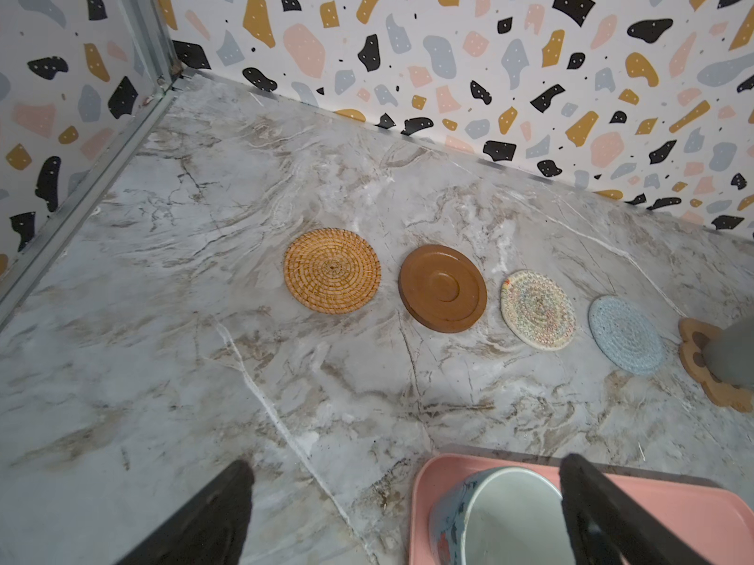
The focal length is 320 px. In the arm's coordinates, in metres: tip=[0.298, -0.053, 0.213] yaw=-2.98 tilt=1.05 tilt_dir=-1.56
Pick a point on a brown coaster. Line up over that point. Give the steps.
Brown coaster: at (439, 283)
Spot straight below the gripper: (337, 502)
Gap right in the image ~ 0.098 m
Gap up in the image ~ 0.210 m
Image right, in the arm's axes = (cos(yaw), sin(yaw)) = (cos(-2.98), sin(-2.98)) = (-0.987, -0.161)
Image up, in the arm's axes = (-sin(yaw), cos(yaw)) = (0.161, -0.987)
Move = gap right * image right + gap up * image up = 0.098 * (-0.987, -0.161) + 0.210 * (0.161, -0.987) = (-0.063, -0.223) m
Goal = tip + move = (0.298, -0.053) + (-0.063, -0.223) = (0.235, -0.276) m
Length of the move = sqrt((-0.063)**2 + (-0.223)**2) = 0.232 m
Already lined up (within 0.02 m)? 0.232 >= 0.02, so no
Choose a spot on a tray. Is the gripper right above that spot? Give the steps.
Tray: at (707, 514)
Spot straight below the gripper: (337, 502)
Gap right in the image ~ 0.390 m
Gap up in the image ~ -0.012 m
Image right, in the arm's axes = (cos(yaw), sin(yaw)) = (cos(-2.98), sin(-2.98)) = (-0.987, -0.161)
Image up, in the arm's axes = (-sin(yaw), cos(yaw)) = (0.161, -0.987)
Move = gap right * image right + gap up * image up = 0.390 * (-0.987, -0.161) + (-0.012) * (0.161, -0.987) = (-0.387, -0.051) m
Goal = tip + move = (0.298, -0.053) + (-0.387, -0.051) = (-0.089, -0.104) m
Length of the move = sqrt((-0.387)**2 + (-0.051)**2) = 0.390 m
Lined up (within 0.02 m)? 0.390 >= 0.02, so no
